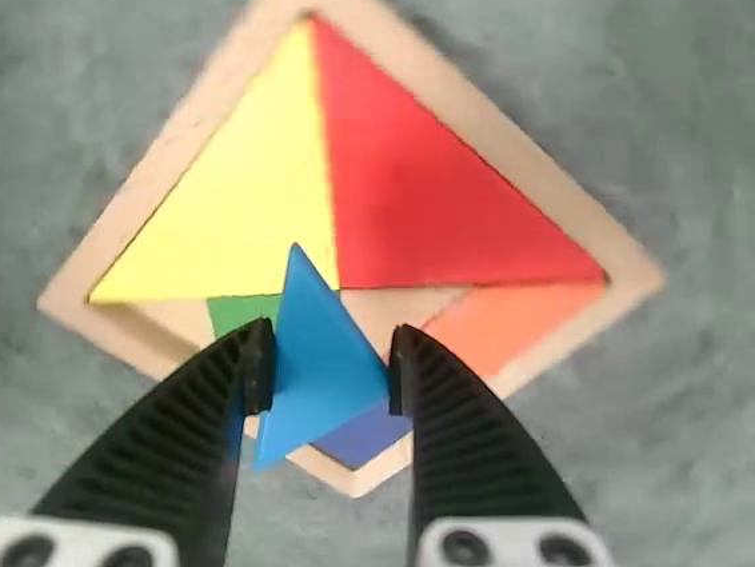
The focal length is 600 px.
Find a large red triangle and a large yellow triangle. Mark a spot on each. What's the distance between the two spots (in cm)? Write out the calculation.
Large red triangle: at (427, 214), depth ≈ 15.7 cm
Large yellow triangle: at (252, 196), depth ≈ 15.8 cm
Offset in the image plane ≈ 4.6 cm
Depth offset = 15.8 - 15.7 = 0.1 cm
Straight-line distance = √(offset in the image plane² + depth offset²) = √(4.6² + 0.1²) = 4.6 cm
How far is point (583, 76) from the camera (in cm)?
14.4
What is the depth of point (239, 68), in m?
0.14
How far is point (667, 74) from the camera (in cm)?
14.3
